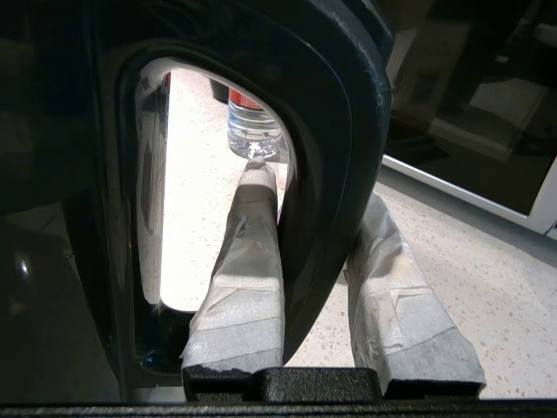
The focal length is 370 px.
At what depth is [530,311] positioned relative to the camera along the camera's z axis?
0.971 ft

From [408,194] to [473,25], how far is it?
17.2cm

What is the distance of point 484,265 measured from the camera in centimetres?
33.1

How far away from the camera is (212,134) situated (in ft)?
1.493

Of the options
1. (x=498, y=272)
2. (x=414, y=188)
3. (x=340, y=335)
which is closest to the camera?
(x=340, y=335)

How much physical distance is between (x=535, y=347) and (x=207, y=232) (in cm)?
26.3

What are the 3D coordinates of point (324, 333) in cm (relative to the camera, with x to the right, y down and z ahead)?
(3.0, 8.4, 25.3)

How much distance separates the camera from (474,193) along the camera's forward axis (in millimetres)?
352

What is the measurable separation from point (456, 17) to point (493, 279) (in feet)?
0.705

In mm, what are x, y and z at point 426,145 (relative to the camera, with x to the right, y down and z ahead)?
(140, -61, 359)

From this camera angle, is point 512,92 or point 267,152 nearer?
point 512,92

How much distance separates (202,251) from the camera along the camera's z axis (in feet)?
0.978

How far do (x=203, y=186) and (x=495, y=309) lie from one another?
0.273 metres

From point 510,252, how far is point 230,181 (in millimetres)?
273

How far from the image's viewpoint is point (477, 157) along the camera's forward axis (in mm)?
333

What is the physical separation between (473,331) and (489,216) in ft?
0.525

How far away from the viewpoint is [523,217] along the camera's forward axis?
0.335 m

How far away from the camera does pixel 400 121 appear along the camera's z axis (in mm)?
365

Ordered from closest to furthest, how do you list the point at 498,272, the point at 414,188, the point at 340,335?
the point at 340,335
the point at 498,272
the point at 414,188

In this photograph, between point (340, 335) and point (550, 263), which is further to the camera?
point (550, 263)

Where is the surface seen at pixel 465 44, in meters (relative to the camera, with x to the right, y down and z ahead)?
(0.147, -0.130, 0.297)

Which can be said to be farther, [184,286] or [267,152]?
[267,152]

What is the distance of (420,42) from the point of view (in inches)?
12.49
